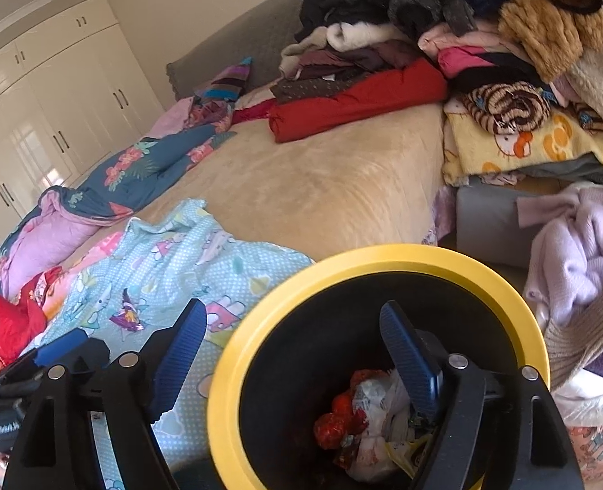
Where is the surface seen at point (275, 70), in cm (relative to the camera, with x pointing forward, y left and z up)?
(133.2, 14.2, 98.1)

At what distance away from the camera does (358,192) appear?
0.438 meters

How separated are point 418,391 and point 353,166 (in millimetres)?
452

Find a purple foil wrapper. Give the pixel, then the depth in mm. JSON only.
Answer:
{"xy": [129, 318], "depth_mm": 359}

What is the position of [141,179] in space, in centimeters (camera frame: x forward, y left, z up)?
(89.0, 59.7, 24.1)

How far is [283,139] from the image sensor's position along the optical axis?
2.419 feet

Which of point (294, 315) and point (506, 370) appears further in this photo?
point (294, 315)

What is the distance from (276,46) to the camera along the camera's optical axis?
123.2cm

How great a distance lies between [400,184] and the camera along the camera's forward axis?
49.0 centimetres

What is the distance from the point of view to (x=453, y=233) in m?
0.712

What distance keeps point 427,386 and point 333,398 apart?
34.1 cm

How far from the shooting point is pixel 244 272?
13.58 inches

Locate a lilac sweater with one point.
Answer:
[588,244]

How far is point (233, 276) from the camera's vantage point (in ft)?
1.152

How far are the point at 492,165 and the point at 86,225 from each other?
1469mm

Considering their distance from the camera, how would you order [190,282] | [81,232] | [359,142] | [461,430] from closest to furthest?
[461,430], [190,282], [359,142], [81,232]

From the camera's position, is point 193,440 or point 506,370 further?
point 193,440

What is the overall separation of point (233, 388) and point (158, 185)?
90.7 centimetres

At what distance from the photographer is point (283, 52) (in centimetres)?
79.2
